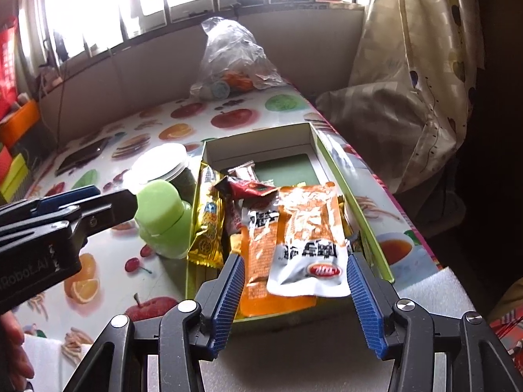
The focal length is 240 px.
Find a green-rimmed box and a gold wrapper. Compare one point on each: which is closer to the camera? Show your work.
Green-rimmed box: at (291, 154), depth ≈ 32.2 cm
Gold wrapper: at (206, 248), depth ≈ 18.6 cm
Comparison: 18.6 < 32.2
Closer to the camera: gold wrapper
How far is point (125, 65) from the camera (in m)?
0.486
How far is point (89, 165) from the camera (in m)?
0.377
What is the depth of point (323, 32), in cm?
59.3
